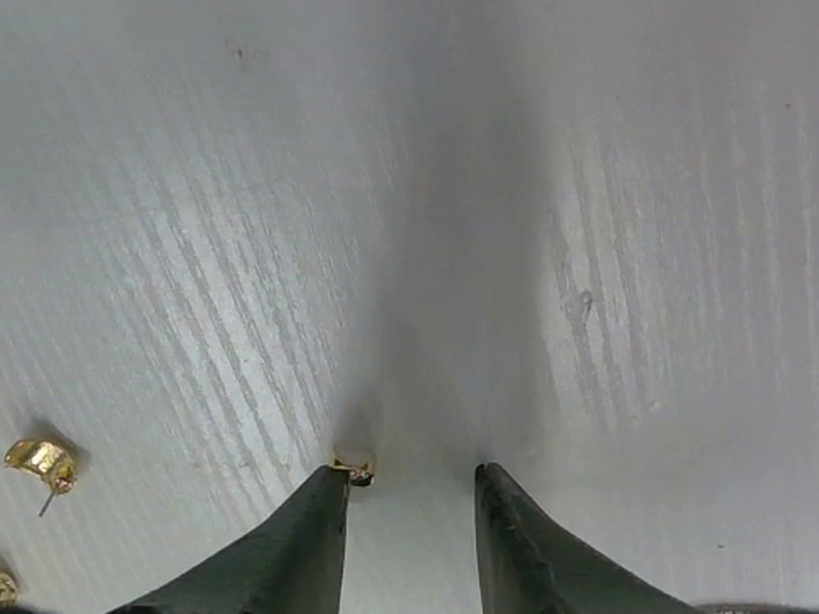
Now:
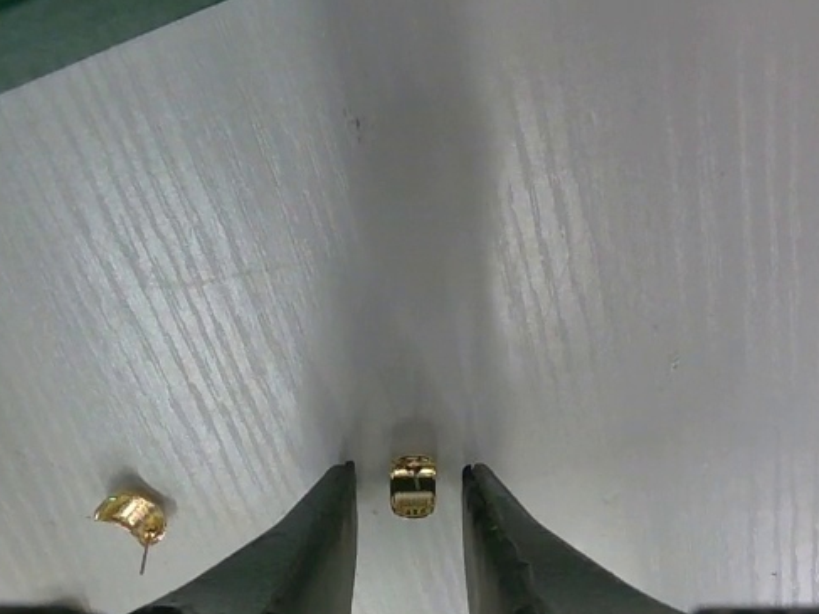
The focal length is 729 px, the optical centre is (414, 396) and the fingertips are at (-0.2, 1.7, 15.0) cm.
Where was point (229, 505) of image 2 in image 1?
[145, 459]
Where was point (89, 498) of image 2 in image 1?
[4, 445]
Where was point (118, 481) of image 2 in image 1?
[31, 428]
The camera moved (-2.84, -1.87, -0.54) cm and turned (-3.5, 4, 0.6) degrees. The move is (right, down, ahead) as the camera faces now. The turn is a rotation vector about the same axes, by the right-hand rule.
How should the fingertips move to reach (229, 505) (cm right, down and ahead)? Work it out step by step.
Match in image 1: (145, 459)
Lens distortion: small
Corrected for the turn = (145, 459) rotated by (3.5, -4, -0.6) degrees = (87, 419)
Shift in x = 87 - 229 = -142 px
Pixels from centre = 87 - 414 = -327 px
Depth = (focal length × move right - pixels from centre × move ahead) / shift = (729 × (-2.84) - (-327) × (-0.54)) / (-142) = (-2070.36 - 176.58) / (-142) = -2246.94 / (-142) = 15.8 cm
Right of the camera = (x - centre x) × depth / focal length = (229 - 414) × 15.8 / 729 = -4.0 cm
Down from the camera = (y - centre y) × depth / focal length = (505 - 396) × 15.8 / 729 = 2.4 cm
Offset = (right, down, depth) - fingertips = (-4.0, 2.4, 15.8) - (-0.2, 1.7, 15.0) = (-3.8, 0.7, 0.8) cm
Between the fingers? maybe
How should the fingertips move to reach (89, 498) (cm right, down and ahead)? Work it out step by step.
Match in image 1: (4, 445)
Lens distortion: small
Corrected for the turn = (4, 445) rotated by (3.5, -4, -0.6) degrees = (-64, 406)
Shift in x = -64 - 89 = -153 px
Pixels from centre = -64 - 414 = -478 px
Depth = (focal length × move right - pixels from centre × move ahead) / shift = (729 × (-2.84) - (-478) × (-0.54)) / (-153) = (-2070.36 - 258.12) / (-153) = -2328.48 / (-153) = 15.2 cm
Right of the camera = (x - centre x) × depth / focal length = (89 - 414) × 15.2 / 729 = -6.8 cm
Down from the camera = (y - centre y) × depth / focal length = (498 - 396) × 15.2 / 729 = 2.1 cm
Offset = (right, down, depth) - fingertips = (-6.8, 2.1, 15.2) - (-0.2, 1.7, 15.0) = (-6.6, 0.4, 0.2) cm
Between the fingers? no
